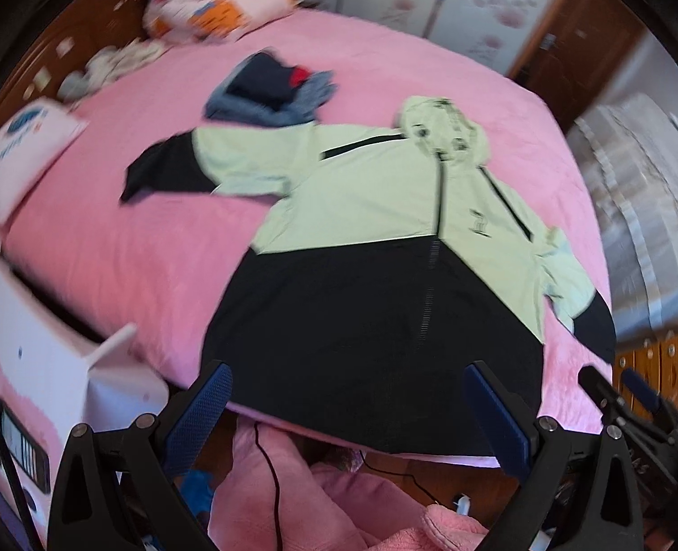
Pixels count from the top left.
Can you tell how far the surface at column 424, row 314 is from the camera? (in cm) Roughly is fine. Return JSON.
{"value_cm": 40}
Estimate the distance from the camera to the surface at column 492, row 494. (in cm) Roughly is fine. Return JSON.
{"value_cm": 72}
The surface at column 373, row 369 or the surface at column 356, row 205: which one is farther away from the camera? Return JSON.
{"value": "surface at column 356, row 205"}
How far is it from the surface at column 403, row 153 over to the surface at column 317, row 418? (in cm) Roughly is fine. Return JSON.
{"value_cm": 52}
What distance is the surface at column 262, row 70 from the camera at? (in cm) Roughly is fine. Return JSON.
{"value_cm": 52}
